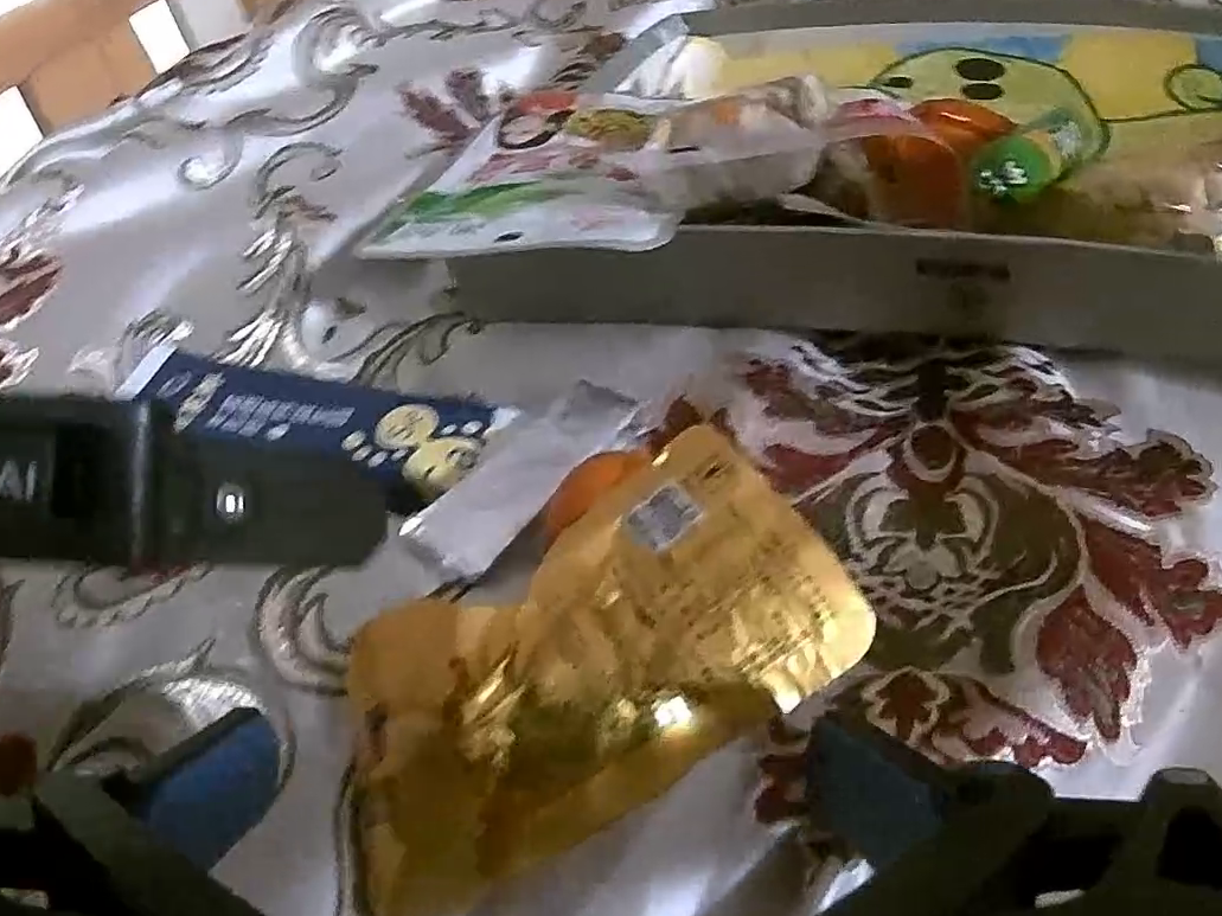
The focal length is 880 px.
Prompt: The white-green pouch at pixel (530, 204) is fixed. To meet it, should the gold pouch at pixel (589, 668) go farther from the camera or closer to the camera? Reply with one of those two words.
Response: farther

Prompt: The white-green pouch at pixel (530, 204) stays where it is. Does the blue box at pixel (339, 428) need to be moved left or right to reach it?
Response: right

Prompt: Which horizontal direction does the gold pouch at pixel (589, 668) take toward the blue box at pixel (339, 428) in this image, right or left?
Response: left

